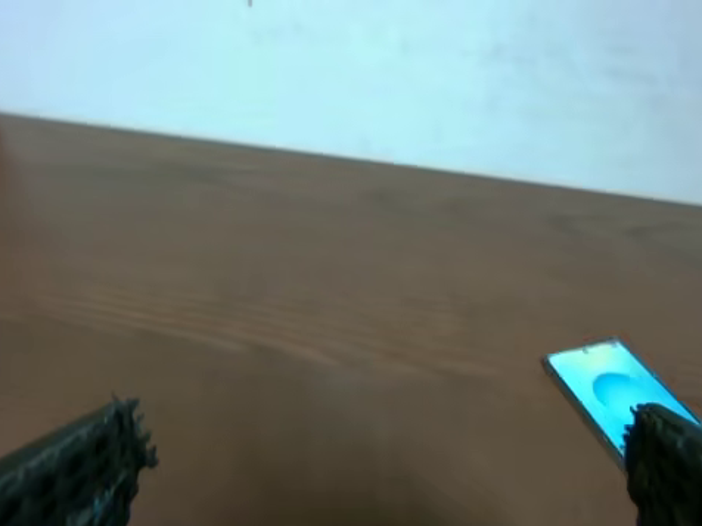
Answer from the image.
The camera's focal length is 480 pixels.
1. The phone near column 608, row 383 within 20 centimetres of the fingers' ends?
no
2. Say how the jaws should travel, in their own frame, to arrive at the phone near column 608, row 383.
right by 15.8 centimetres; down by 14.1 centimetres; forward by 18.4 centimetres
